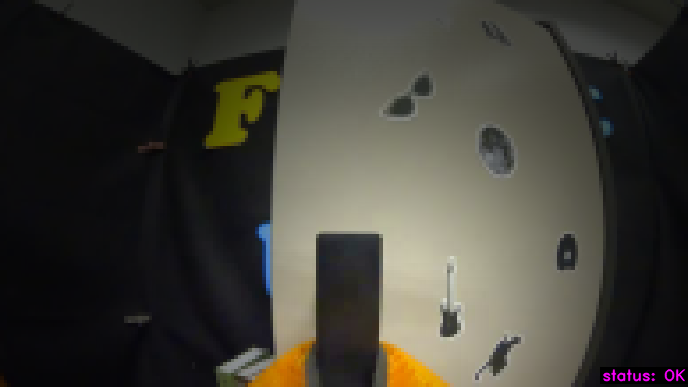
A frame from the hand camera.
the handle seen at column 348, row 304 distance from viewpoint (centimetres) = 12.7
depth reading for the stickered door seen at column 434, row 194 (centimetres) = 17.2
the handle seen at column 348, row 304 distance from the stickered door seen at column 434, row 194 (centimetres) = 9.1
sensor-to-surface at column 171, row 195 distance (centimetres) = 90.6
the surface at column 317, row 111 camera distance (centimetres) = 18.7
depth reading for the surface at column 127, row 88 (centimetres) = 81.5
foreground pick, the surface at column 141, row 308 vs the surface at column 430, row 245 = surface at column 430, row 245
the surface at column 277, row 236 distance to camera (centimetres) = 16.5
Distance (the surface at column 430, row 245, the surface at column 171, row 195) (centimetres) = 99.3
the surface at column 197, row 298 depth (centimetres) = 81.1
